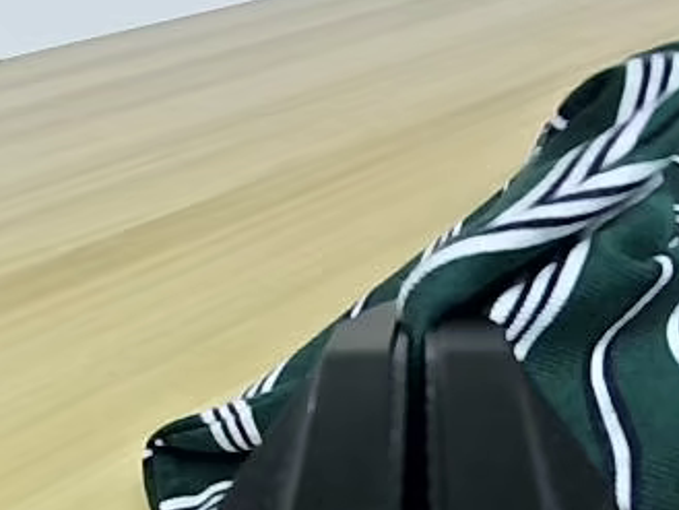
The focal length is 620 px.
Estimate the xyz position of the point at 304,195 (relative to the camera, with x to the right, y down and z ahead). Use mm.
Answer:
(-15, -27, 285)

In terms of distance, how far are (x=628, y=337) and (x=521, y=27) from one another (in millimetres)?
421

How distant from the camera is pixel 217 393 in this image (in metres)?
0.177

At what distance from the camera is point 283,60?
0.492 meters

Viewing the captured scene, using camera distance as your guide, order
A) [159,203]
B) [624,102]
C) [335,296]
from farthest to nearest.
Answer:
[159,203]
[335,296]
[624,102]

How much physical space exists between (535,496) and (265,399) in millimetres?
85

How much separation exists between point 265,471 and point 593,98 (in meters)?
0.095

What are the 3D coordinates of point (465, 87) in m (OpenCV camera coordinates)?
(0.079, -0.104, 0.382)

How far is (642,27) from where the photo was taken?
430 mm

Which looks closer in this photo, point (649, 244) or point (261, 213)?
point (649, 244)

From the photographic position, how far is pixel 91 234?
284 mm

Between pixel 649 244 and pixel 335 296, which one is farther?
pixel 335 296

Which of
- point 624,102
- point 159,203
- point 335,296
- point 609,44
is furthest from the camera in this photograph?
point 609,44

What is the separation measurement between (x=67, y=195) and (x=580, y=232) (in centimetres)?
28.8

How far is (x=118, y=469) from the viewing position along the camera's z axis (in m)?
0.160

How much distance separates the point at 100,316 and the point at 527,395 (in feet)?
0.608

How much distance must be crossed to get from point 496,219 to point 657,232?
0.037 metres

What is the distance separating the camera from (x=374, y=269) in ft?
0.718

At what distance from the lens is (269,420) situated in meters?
0.132

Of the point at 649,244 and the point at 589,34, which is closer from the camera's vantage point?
the point at 649,244

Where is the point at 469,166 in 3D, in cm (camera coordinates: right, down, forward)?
(6.0, -4.1, 28.3)

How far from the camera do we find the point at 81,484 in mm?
158

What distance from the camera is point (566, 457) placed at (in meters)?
0.062
